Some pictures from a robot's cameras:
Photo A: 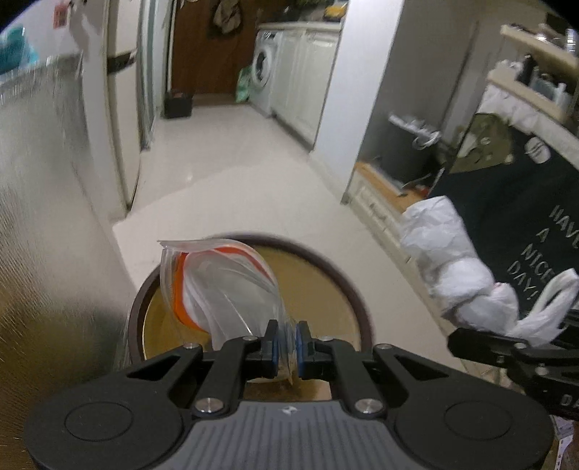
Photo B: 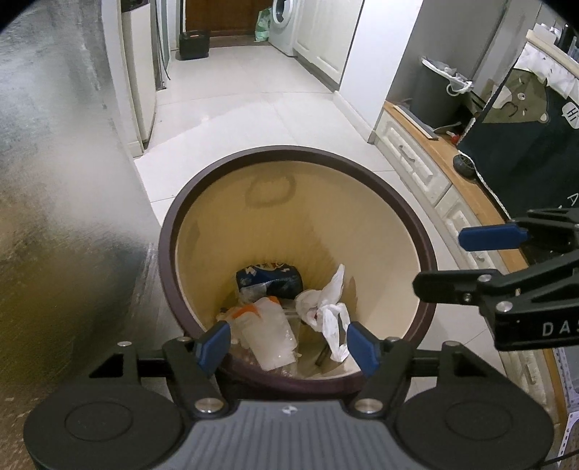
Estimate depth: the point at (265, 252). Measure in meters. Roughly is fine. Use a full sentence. The estimated depth of the point at (265, 252) from the camera is 0.41 meters.
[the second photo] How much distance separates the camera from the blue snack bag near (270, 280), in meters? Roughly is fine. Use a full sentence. The blue snack bag near (270, 280) sits 0.42 meters from the camera.
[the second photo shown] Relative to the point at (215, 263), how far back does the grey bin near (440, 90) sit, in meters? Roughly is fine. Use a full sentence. Compared with the point at (215, 263), the grey bin near (440, 90) is farther from the lens by 0.45 meters.
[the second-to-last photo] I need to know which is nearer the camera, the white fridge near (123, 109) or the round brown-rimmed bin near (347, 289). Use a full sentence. Weighing the white fridge near (123, 109) against the round brown-rimmed bin near (347, 289) for camera distance, the nearer is the round brown-rimmed bin.
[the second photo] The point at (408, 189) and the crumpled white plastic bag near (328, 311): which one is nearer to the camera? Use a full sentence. Measured from the camera, the closer of the point at (408, 189) and the crumpled white plastic bag near (328, 311) is the crumpled white plastic bag near (328, 311).
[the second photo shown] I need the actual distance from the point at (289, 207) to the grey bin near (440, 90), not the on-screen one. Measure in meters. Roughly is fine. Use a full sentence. The point at (289, 207) and the grey bin near (440, 90) sit about 0.98 meters from each other.
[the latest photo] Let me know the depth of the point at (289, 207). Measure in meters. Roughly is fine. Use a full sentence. From where the picture was taken, the point at (289, 207) is about 0.35 meters away.
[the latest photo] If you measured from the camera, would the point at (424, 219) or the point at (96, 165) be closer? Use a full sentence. In the depth comparison of the point at (424, 219) and the point at (96, 165), the closer one is the point at (96, 165).
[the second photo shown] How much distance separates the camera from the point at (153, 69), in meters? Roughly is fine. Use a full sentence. The point at (153, 69) sits 1.13 meters from the camera.
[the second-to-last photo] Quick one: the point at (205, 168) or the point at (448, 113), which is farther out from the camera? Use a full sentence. Comparing the point at (205, 168) and the point at (448, 113), the more distant object is the point at (205, 168).
